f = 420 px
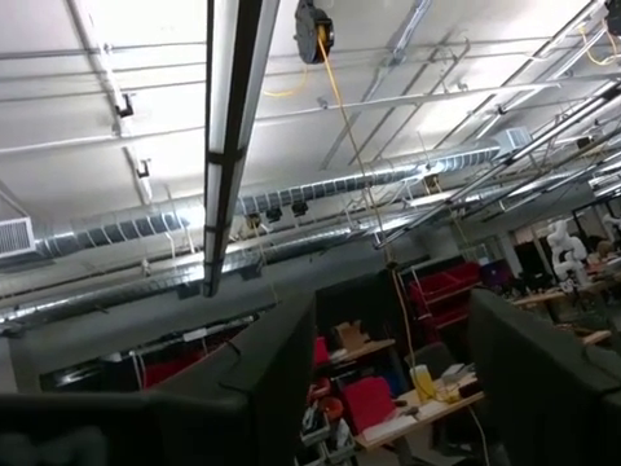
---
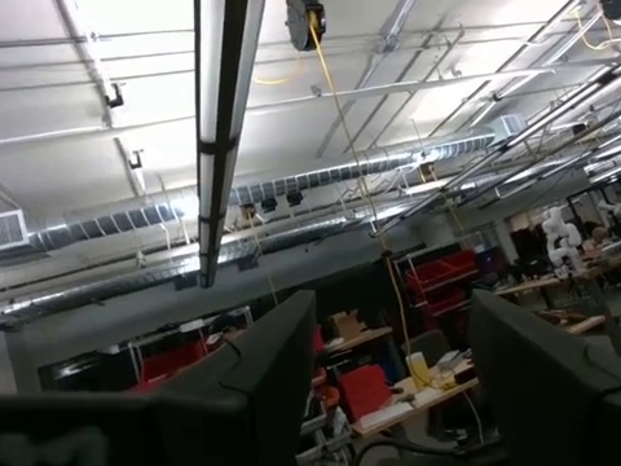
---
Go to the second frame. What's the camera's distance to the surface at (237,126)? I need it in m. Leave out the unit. 1.92
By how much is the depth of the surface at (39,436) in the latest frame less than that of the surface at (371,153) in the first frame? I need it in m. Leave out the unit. 4.51
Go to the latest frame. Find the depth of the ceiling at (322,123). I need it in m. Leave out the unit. 3.83
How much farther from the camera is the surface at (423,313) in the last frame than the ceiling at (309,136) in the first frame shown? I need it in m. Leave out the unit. 0.95
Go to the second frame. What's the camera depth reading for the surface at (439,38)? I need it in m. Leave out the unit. 3.22
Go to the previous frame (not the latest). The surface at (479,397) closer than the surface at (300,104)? yes
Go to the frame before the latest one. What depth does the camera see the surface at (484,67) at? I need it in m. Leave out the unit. 3.60
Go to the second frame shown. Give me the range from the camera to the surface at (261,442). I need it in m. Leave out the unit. 0.07
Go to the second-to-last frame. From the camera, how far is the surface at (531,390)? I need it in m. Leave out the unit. 0.07
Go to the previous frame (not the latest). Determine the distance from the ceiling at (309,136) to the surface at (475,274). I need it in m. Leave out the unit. 2.69
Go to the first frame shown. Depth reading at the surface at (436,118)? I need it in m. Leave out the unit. 4.25
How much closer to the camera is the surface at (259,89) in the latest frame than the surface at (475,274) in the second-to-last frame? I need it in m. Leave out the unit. 1.80
